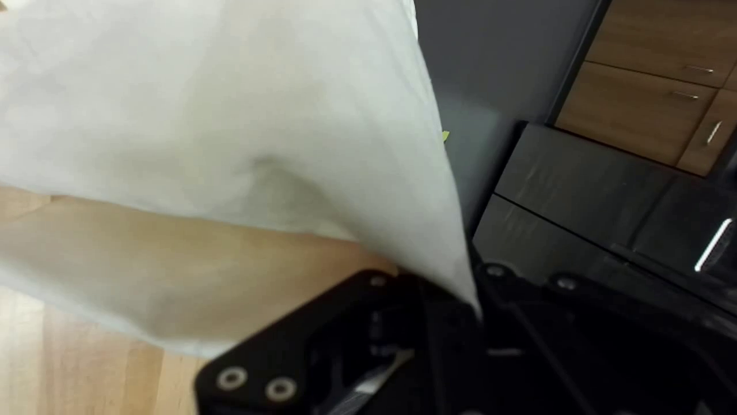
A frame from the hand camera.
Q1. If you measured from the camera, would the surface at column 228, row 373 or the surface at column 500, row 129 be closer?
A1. surface at column 228, row 373

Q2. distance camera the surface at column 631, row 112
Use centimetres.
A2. 184

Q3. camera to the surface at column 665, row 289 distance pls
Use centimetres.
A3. 157

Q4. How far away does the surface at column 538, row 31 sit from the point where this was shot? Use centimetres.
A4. 182

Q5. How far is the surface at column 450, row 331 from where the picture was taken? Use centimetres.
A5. 9

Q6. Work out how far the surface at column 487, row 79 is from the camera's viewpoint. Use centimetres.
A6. 175

